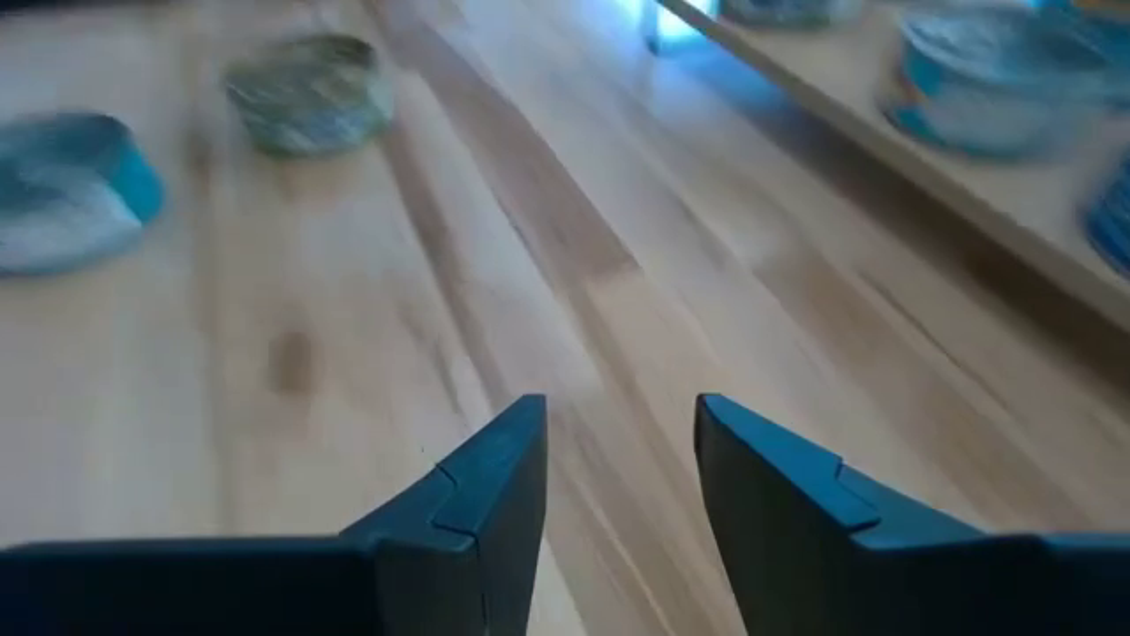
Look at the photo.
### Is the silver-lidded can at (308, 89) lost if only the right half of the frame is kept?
yes

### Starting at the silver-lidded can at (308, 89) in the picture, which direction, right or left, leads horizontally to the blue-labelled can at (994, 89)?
right

